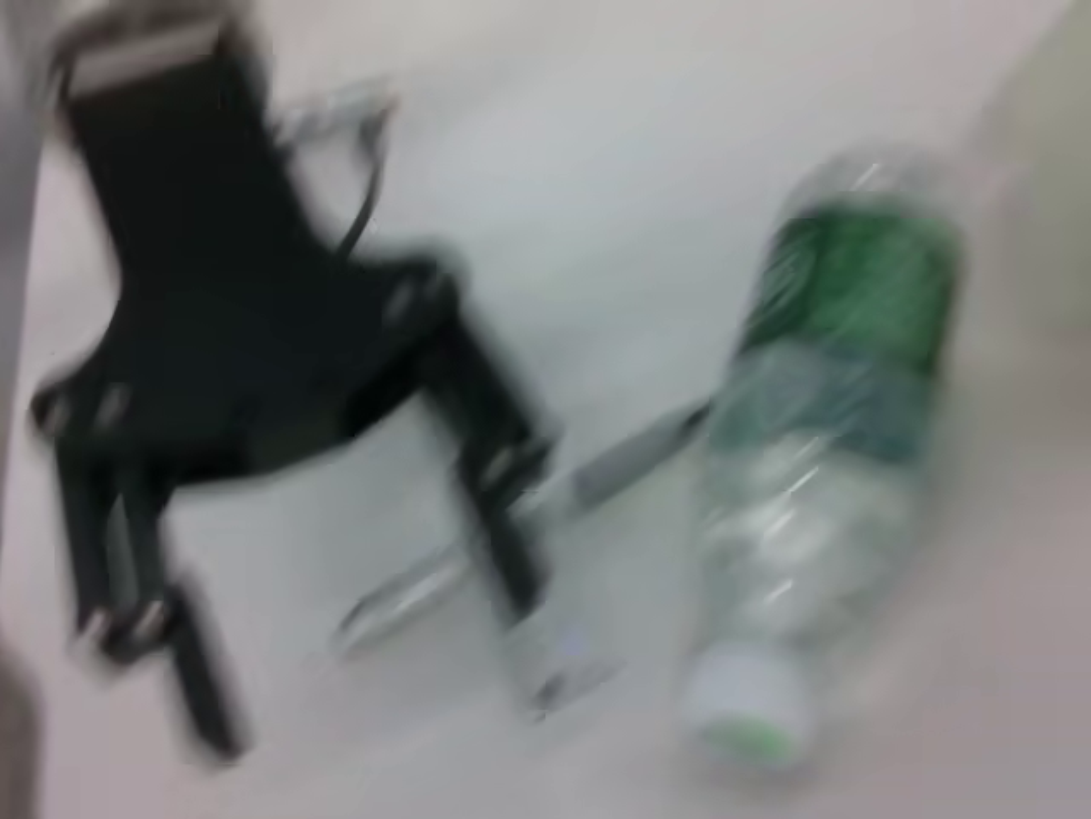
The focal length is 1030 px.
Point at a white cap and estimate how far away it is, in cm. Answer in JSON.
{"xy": [747, 698], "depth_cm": 23.8}
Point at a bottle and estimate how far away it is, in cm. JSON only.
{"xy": [815, 434], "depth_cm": 26.0}
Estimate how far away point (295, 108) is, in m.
0.54
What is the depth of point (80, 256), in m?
0.52
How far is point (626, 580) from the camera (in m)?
0.32
